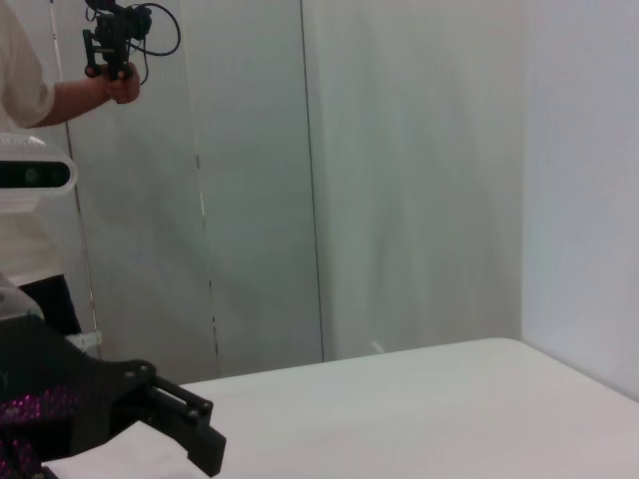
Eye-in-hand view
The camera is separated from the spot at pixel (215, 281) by 1889mm.
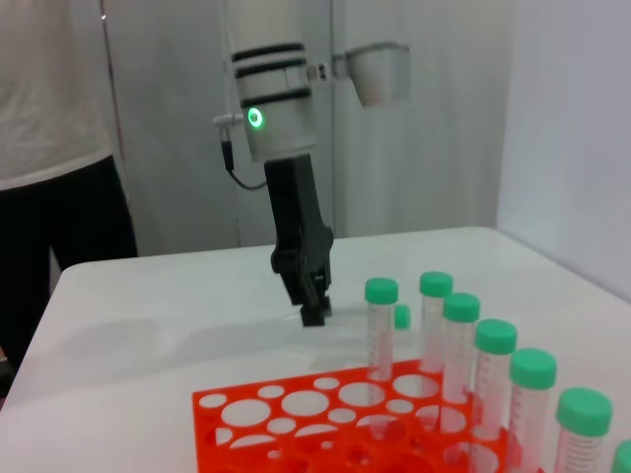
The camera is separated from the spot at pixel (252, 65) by 440mm.
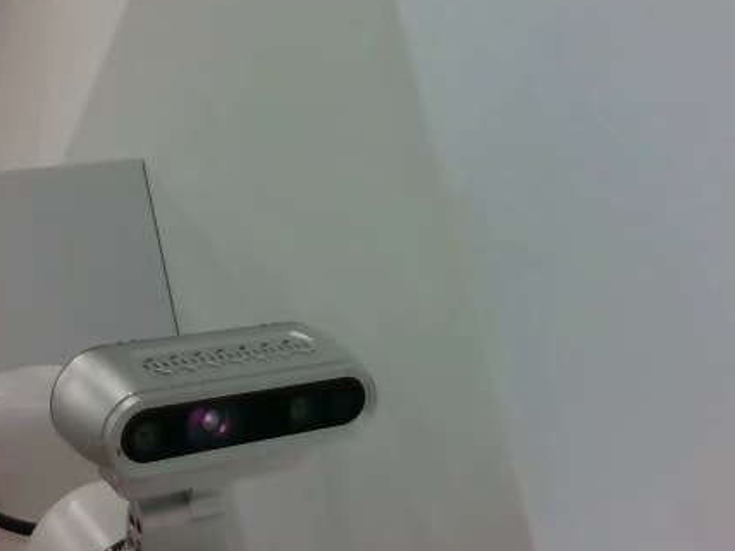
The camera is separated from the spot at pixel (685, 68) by 652mm.
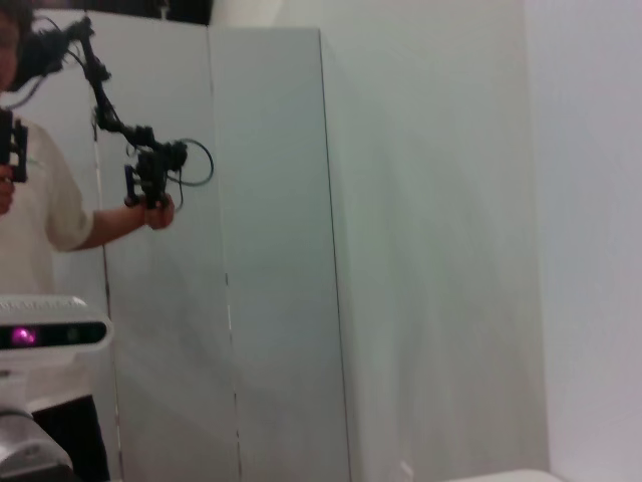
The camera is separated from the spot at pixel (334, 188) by 1852mm.
